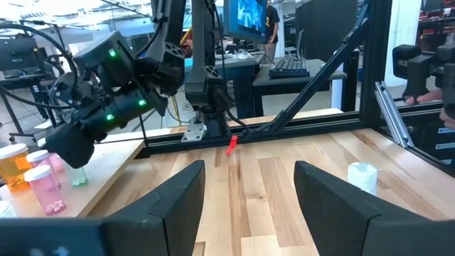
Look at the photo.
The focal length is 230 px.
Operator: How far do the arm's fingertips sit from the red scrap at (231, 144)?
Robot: Around 42.3 centimeters
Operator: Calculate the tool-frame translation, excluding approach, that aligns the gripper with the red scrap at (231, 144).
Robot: Left: 0.7 centimeters, down: 15.8 centimeters
